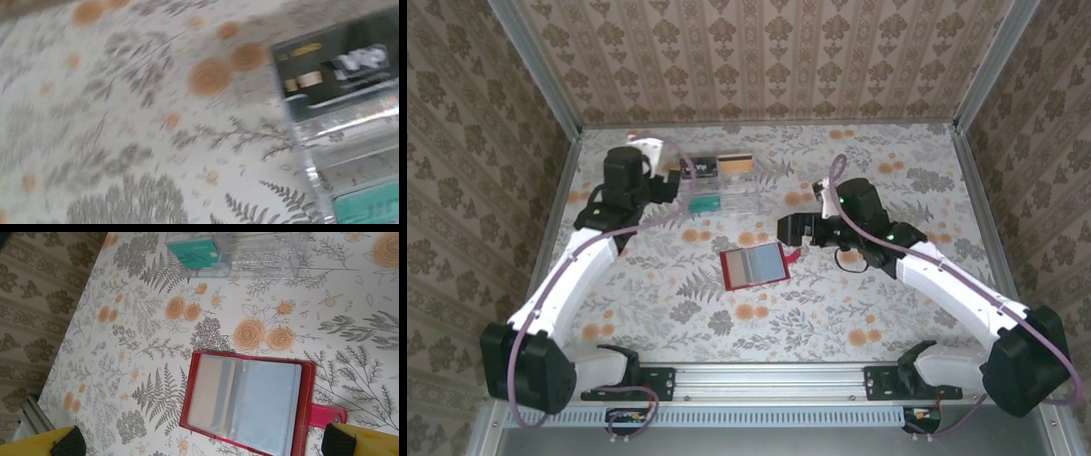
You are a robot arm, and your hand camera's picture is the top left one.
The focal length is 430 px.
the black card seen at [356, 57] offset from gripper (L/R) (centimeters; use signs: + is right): 10.5
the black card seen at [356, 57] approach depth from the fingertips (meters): 0.170
